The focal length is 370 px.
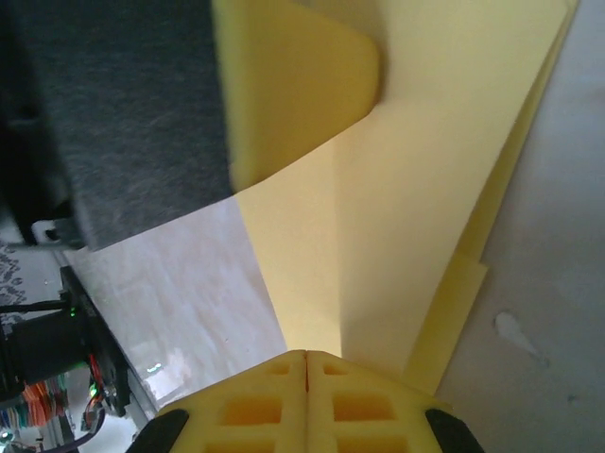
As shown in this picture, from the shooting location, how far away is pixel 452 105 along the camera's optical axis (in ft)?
0.239

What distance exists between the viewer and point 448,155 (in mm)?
75

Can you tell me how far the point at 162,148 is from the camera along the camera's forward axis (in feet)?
0.210

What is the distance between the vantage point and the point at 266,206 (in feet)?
0.411

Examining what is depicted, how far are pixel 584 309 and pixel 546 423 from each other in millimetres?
25

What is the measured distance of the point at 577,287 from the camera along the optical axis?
0.208 ft

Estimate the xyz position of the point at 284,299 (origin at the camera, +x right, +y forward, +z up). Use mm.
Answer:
(-6, 128, -24)

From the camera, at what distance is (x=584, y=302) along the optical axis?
0.206ft

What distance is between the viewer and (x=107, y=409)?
367 mm

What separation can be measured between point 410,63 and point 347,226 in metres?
0.042

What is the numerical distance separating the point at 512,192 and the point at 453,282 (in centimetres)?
2.3

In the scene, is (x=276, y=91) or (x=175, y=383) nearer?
(x=276, y=91)

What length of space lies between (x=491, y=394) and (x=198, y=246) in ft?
0.422

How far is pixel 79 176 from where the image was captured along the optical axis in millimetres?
65

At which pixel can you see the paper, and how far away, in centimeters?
[425, 142], 7.8 centimeters

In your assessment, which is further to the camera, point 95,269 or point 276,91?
point 95,269

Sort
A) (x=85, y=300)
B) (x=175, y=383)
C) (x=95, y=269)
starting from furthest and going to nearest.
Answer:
(x=85, y=300), (x=95, y=269), (x=175, y=383)

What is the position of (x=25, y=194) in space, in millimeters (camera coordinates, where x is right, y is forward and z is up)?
(-58, 77, 8)
